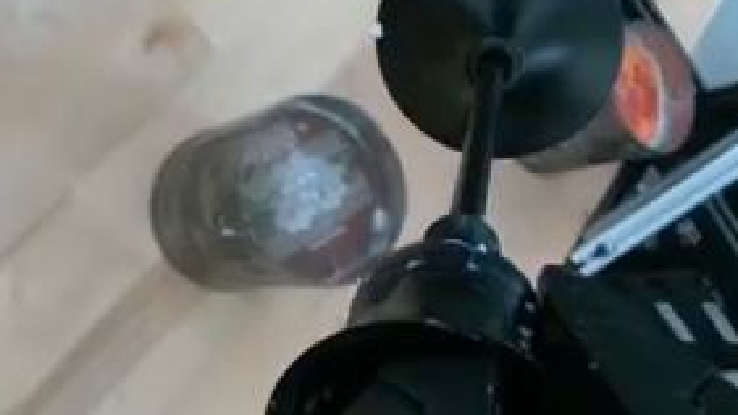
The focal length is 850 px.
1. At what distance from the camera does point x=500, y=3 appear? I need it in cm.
16.1 cm
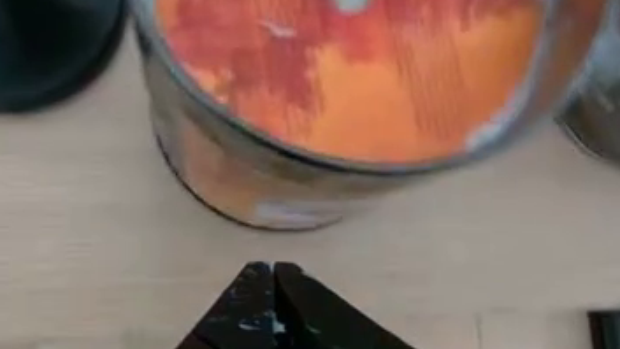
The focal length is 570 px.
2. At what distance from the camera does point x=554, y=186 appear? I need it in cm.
18.8 cm
